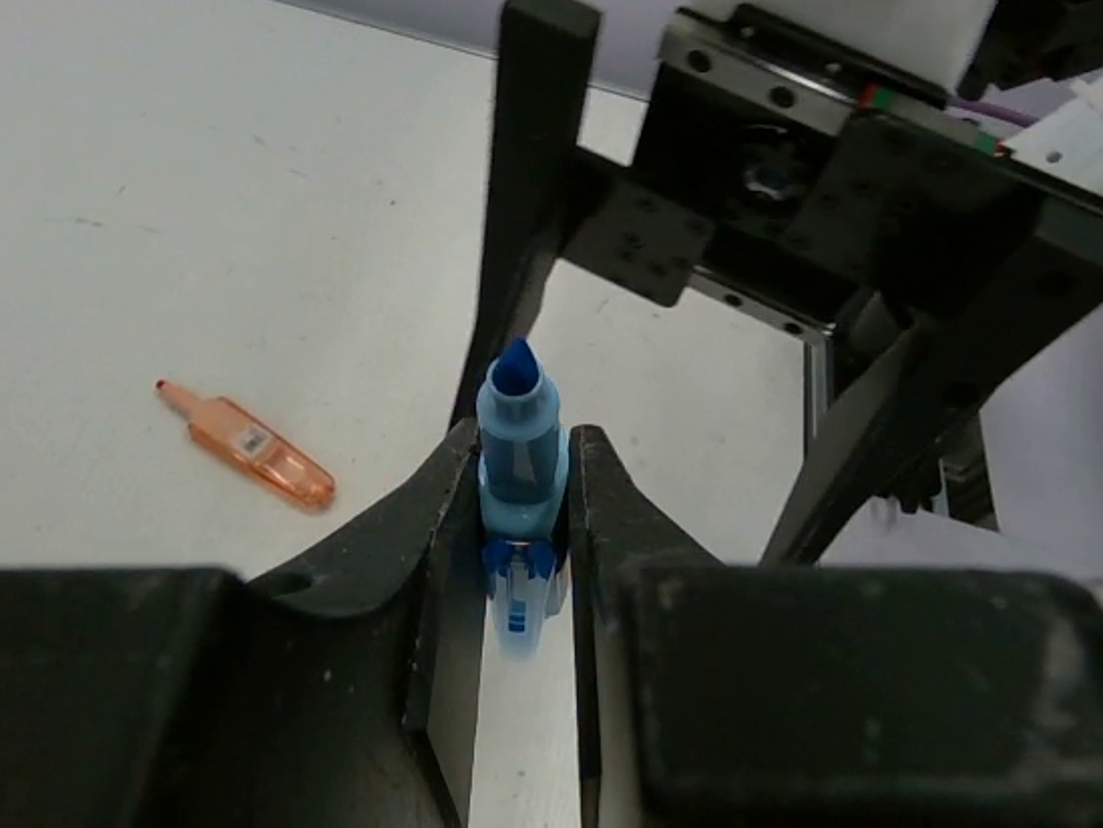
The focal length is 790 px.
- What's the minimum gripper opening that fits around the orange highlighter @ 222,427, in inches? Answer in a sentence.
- In reality, the orange highlighter @ 222,427 is 1.0 inches wide.
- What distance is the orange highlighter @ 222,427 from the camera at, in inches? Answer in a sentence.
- The orange highlighter @ 222,427 is at a depth of 16.3 inches.
